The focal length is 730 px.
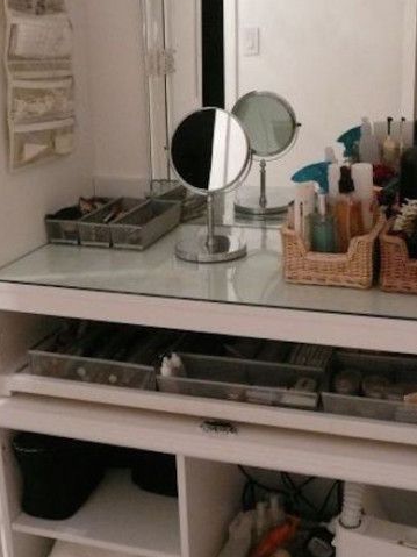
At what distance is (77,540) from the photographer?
5.26ft

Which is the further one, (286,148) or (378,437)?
(286,148)

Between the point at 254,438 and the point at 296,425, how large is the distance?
84 millimetres

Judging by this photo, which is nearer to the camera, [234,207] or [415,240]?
[415,240]

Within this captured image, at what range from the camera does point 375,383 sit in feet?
4.63

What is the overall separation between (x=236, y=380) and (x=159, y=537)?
0.40 m

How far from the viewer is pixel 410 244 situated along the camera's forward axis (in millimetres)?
1288

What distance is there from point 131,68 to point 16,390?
2.70 feet

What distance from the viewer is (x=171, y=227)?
1754 millimetres

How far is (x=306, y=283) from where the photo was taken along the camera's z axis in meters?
1.36

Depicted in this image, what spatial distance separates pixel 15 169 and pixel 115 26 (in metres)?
0.49

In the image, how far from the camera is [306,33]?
1636 millimetres

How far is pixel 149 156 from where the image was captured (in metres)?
1.85

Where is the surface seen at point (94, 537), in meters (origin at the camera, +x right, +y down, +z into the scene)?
(-0.24, 0.54, 1.60)

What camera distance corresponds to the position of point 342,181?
4.50 ft

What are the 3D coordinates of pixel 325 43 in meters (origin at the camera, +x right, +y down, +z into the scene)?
(0.27, -0.54, 1.63)

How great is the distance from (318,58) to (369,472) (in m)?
0.91

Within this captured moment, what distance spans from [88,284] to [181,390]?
10.8 inches

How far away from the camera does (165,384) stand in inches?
57.1

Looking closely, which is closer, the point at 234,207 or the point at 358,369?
the point at 358,369

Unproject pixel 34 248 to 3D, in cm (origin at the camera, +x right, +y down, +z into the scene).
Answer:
(-39, -7, 164)
